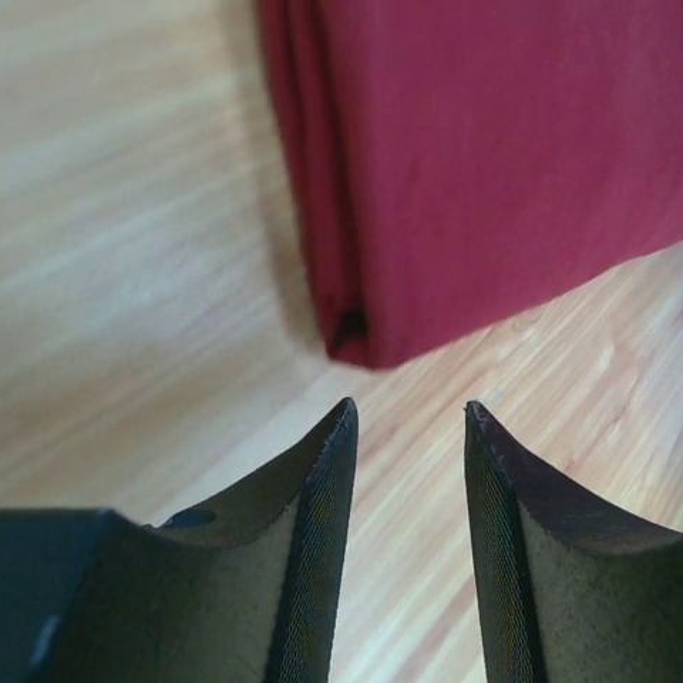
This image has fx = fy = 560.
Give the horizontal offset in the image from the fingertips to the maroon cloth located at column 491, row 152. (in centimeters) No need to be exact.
3 cm to the right
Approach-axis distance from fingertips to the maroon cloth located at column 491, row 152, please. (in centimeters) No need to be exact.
approximately 9 cm
